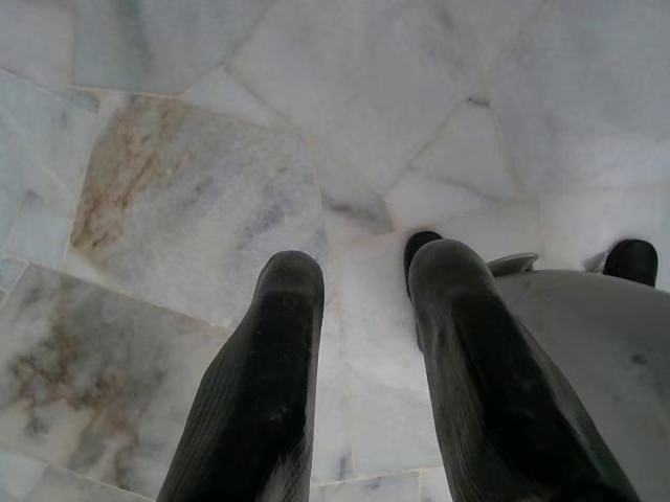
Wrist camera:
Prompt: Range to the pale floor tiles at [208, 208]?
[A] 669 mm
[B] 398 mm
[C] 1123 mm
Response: [A] 669 mm

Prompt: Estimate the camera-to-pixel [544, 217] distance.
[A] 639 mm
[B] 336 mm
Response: [A] 639 mm

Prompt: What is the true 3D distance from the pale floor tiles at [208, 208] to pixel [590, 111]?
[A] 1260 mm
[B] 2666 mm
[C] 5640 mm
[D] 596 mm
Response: [D] 596 mm

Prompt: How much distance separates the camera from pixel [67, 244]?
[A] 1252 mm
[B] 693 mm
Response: [B] 693 mm

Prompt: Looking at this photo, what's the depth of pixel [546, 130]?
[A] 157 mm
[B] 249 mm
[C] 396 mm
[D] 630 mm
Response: [D] 630 mm

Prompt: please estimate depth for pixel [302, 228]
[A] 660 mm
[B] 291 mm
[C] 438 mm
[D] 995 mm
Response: [A] 660 mm

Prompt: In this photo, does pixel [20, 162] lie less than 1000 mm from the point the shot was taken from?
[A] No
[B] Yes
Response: [B] Yes

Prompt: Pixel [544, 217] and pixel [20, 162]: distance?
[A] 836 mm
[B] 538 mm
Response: [A] 836 mm

